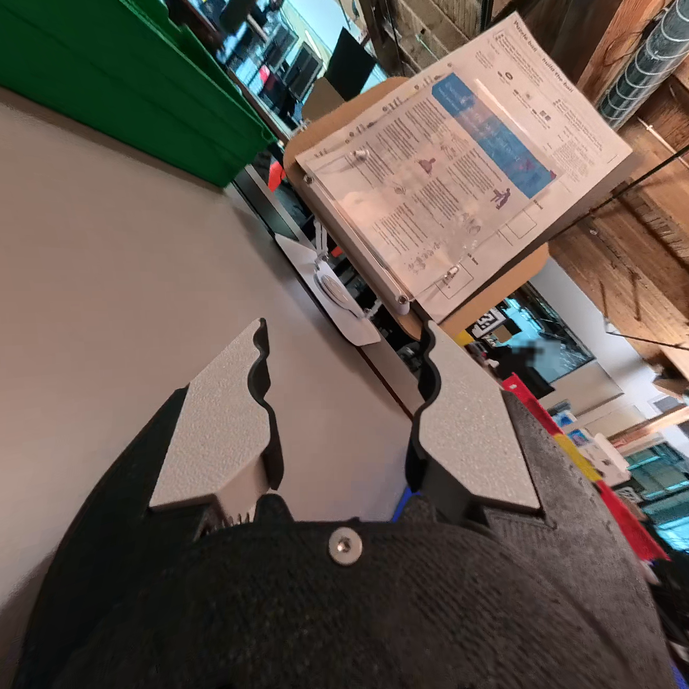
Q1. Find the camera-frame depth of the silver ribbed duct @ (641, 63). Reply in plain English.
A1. The silver ribbed duct @ (641, 63) lies at roughly 187.7 cm from the camera.

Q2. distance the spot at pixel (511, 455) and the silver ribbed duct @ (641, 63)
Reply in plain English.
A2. The distance of the spot at pixel (511, 455) from the silver ribbed duct @ (641, 63) is about 320.2 cm.

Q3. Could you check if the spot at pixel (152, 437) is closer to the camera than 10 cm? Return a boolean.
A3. true

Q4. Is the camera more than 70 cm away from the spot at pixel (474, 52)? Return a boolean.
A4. false

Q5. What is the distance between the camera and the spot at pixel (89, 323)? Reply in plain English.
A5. The scene depth at the spot at pixel (89, 323) is 15.4 cm.

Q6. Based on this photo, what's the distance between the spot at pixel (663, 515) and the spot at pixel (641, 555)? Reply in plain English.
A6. The straight-line distance between the spot at pixel (663, 515) and the spot at pixel (641, 555) is 523.4 cm.

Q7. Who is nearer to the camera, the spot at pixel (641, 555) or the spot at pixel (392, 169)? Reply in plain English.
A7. Of the spot at pixel (641, 555) and the spot at pixel (392, 169), the camera is closer to the spot at pixel (392, 169).

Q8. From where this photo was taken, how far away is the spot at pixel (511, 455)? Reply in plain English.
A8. The spot at pixel (511, 455) lies at roughly 6.9 cm from the camera.

